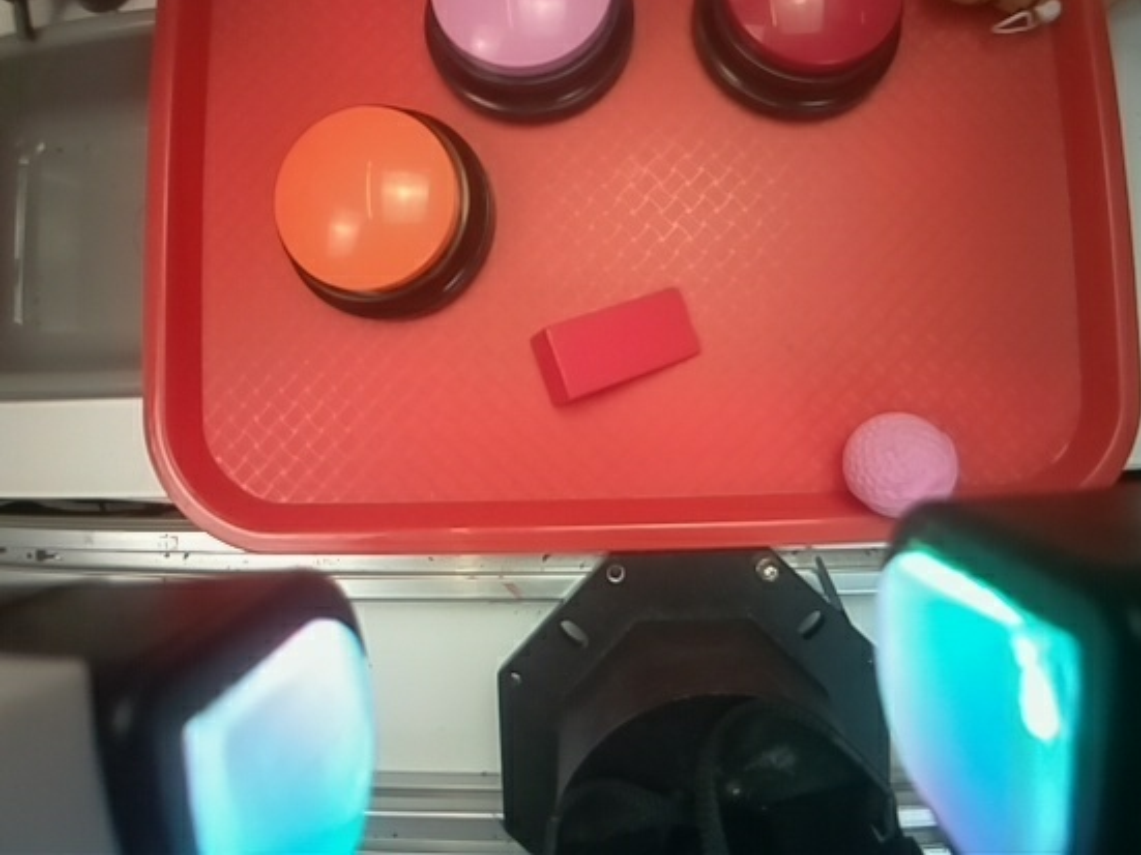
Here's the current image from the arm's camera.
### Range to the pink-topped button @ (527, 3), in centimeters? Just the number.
27.0

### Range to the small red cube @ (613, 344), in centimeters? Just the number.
29.2

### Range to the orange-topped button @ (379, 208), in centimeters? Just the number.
26.1

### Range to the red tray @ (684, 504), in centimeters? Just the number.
29.2

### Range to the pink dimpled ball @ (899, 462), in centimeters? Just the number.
27.1

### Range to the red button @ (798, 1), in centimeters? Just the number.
27.2

